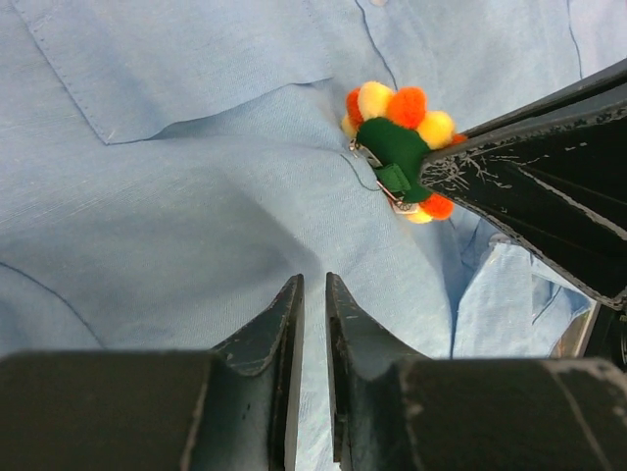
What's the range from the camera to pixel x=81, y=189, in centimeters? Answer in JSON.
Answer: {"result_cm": 11.9}
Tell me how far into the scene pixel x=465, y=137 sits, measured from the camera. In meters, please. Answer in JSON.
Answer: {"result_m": 0.147}
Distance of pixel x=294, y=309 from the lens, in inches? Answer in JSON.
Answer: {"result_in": 4.4}
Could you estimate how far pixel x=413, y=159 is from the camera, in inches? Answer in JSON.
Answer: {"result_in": 6.0}
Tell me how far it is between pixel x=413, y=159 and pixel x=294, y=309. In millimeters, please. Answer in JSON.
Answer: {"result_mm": 80}
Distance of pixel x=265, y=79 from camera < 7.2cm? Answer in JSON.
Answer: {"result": false}
